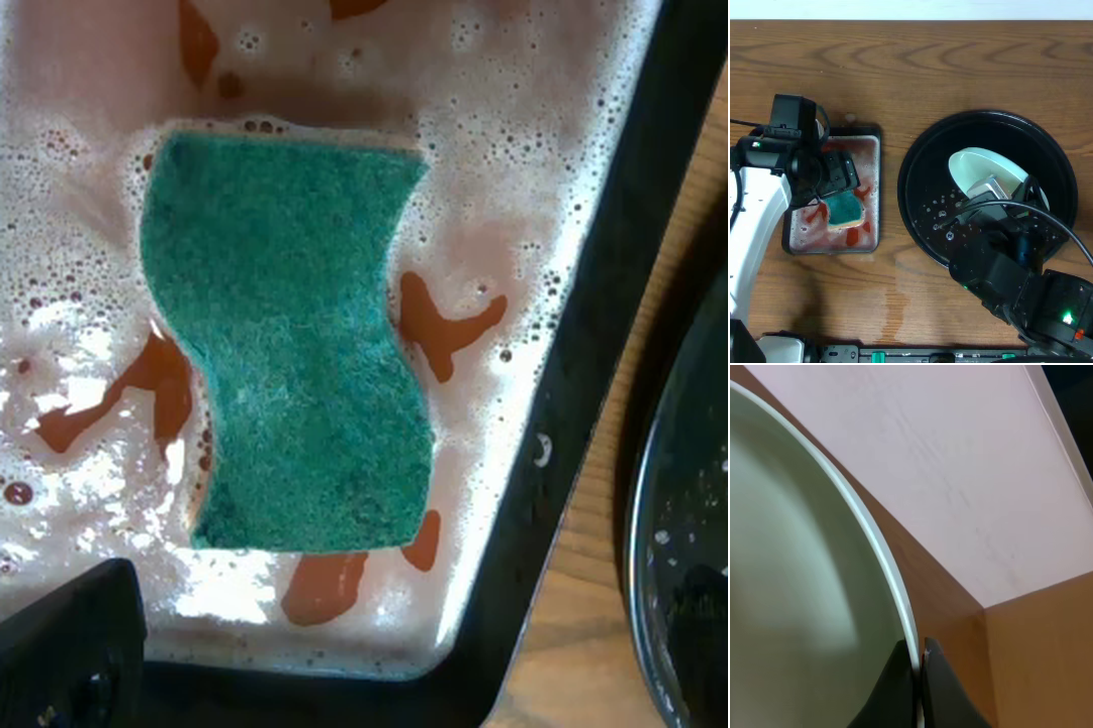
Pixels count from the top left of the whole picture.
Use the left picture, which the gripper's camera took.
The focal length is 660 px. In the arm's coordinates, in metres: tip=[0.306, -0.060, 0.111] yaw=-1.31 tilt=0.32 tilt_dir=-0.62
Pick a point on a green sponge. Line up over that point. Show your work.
Green sponge: at (296, 354)
Spot straight below the gripper: (321, 405)
Offset right in the picture ~ -0.006 m
Offset up in the picture ~ 0.015 m
Picture right, in the arm's axes = (cos(yaw), sin(yaw)) = (cos(-1.31), sin(-1.31)) = (0.258, -0.966)
Picture up, in the arm's axes = (-sin(yaw), cos(yaw)) = (0.966, 0.258)
Move = offset right * picture right + offset up * picture up = -0.006 * (0.258, -0.966) + 0.015 * (0.966, 0.258) = (0.013, 0.010) m
New position = tip + move = (0.306, -0.060) + (0.013, 0.010) = (0.319, -0.050) m
Length of the move = sqrt(0.013**2 + 0.010**2) = 0.016 m
Lined up before moving (within 0.02 m)? 0.016 < 0.02, so yes
